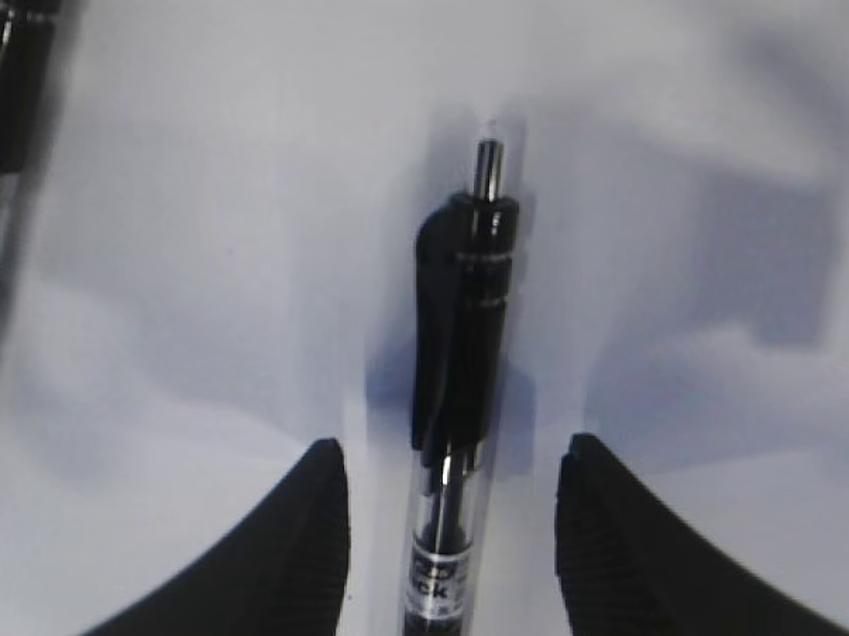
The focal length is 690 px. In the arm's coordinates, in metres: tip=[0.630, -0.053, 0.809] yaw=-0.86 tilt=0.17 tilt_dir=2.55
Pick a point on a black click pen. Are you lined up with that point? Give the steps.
Black click pen: pixel (466, 243)
Spot straight below the gripper: (448, 455)
Gap right in the image ≈ 0.002 m
Gap up in the image ≈ 0.039 m
Image right, in the arm's axes = (cos(yaw), sin(yaw)) = (cos(-0.86), sin(-0.86)) = (0.652, -0.758)
Image up, in the arm's axes = (-sin(yaw), cos(yaw)) = (0.758, 0.652)
Move = gap right · image right + gap up · image up = 0.002 · (0.652, -0.758) + 0.039 · (0.758, 0.652) = (0.031, 0.024) m
Goal = tip + move = (0.630, -0.053) + (0.031, 0.024) = (0.661, -0.029) m
Length of the move = √(0.031² + 0.024²) = 0.039 m
Lined up (within 0.02 m)? 0.039 ≥ 0.02, so no
